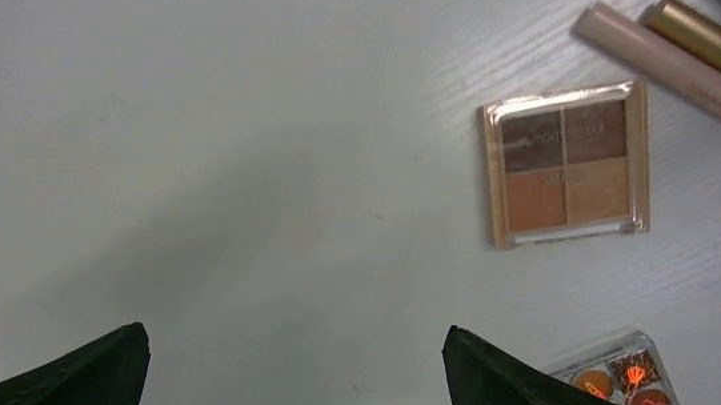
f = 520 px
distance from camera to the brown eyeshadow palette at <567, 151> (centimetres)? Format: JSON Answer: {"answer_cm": 23.3}
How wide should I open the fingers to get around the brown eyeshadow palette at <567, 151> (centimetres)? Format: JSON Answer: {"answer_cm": 6.8}
